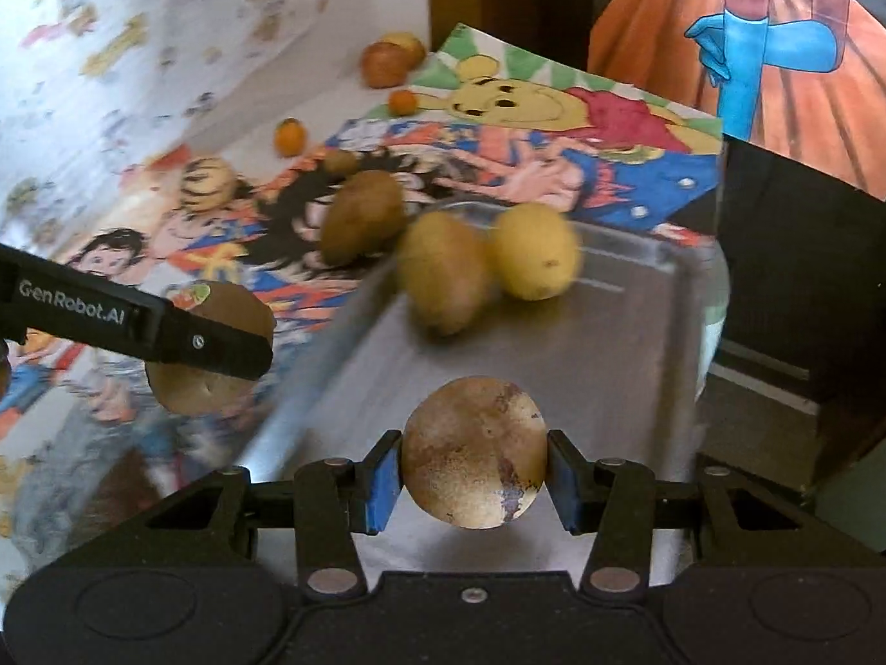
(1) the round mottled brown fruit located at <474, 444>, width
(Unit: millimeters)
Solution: Maybe 39 millimeters.
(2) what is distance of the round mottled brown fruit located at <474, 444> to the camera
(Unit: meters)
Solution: It's 0.121 meters away.
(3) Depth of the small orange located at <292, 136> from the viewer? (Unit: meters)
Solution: Roughly 0.419 meters from the viewpoint.
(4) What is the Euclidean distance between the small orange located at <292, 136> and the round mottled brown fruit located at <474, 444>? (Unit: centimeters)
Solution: About 40.7 centimeters, straight-line.
